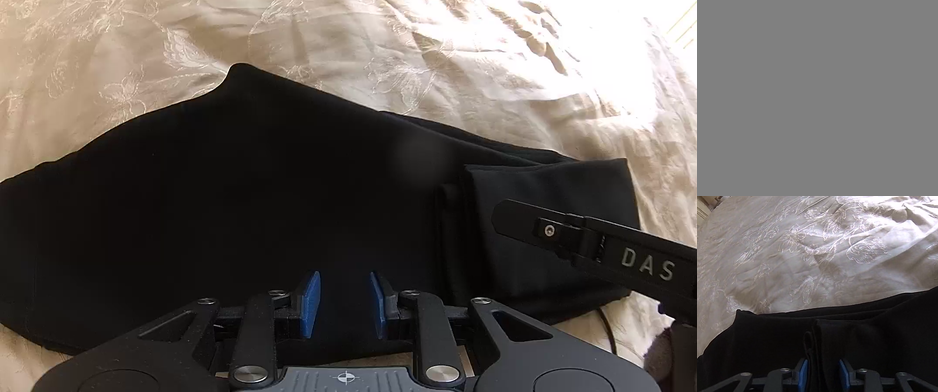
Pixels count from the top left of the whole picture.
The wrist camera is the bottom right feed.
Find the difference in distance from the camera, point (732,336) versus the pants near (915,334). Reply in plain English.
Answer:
Roughly 5.0in farther from the camera.
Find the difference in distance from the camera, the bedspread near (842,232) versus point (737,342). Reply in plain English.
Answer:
Roughly 2.4in farther from the camera.
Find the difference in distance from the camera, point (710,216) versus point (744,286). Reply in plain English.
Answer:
Roughly 26.1in farther from the camera.
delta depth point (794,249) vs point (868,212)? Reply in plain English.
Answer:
Around 1.7in deeper.
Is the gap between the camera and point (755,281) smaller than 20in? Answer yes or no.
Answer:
yes
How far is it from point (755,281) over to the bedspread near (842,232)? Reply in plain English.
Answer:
Roughly 7.6in in a straight line.
